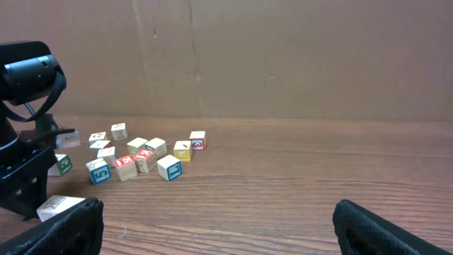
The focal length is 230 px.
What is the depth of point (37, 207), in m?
0.32
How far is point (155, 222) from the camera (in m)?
0.32
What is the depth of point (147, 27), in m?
0.57
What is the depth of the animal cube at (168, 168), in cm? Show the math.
True size: about 4.1 cm
Edge pixels: (159, 173), (180, 162)
Size in the image = sqrt((180 - 159)^2 + (173 - 162)^2) = 24 px
Depth = focal length * true size / size in the image = 230 * 4.1 / 24 = 39.3 cm
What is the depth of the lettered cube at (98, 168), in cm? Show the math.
True size: about 3.9 cm
Edge pixels: (95, 160), (103, 180)
Size in the image = sqrt((103 - 95)^2 + (180 - 160)^2) = 22 px
Depth = focal length * true size / size in the image = 230 * 3.9 / 22 = 40.8 cm
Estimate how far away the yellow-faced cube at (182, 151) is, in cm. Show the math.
True size: about 3.9 cm
Edge pixels: (182, 141), (182, 161)
Size in the image = 161 - 141 = 20 px
Depth = focal length * true size / size in the image = 230 * 3.9 / 20 = 44.9 cm
